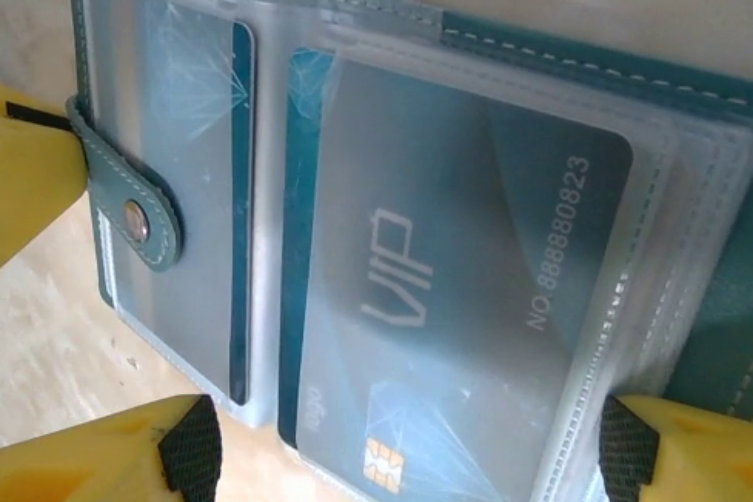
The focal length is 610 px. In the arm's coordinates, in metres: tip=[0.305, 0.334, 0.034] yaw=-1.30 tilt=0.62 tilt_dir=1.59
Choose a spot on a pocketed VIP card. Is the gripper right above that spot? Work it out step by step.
Pocketed VIP card: at (439, 267)
Going straight down, the gripper lands at: (446, 391)
Gap right in the image ≈ -0.001 m
Gap up in the image ≈ 0.023 m
Image right, in the arm's axes = (cos(yaw), sin(yaw)) = (cos(-1.30), sin(-1.30)) = (0.267, -0.964)
Image up, in the arm's axes = (-sin(yaw), cos(yaw)) = (0.964, 0.267)
Move = gap right × image right + gap up × image up = -0.001 × (0.267, -0.964) + 0.023 × (0.964, 0.267) = (0.022, 0.007) m
New position = tip + move = (0.305, 0.334) + (0.022, 0.007) = (0.327, 0.341) m
Distance to move = √(0.022² + 0.007²) = 0.023 m
Lined up (within 0.02 m)? 0.023 ≥ 0.02, so no
